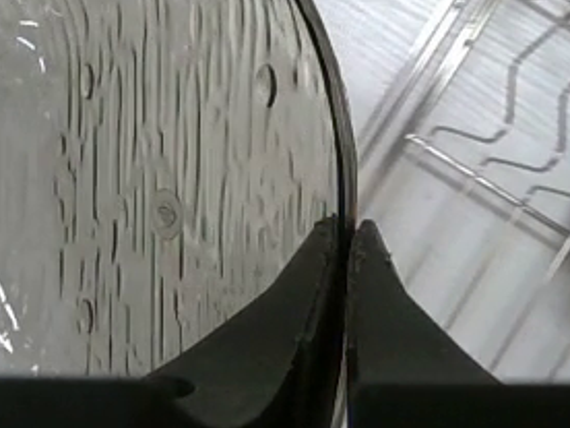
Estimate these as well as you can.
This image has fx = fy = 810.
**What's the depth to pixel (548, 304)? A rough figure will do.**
17 in.

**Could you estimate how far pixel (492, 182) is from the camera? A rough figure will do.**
17 in.

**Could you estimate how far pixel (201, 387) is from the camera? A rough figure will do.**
3 in.

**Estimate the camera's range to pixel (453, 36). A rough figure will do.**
17 in.

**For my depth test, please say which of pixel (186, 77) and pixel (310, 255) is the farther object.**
Pixel (186, 77).

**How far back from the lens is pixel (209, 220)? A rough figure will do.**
7 in.

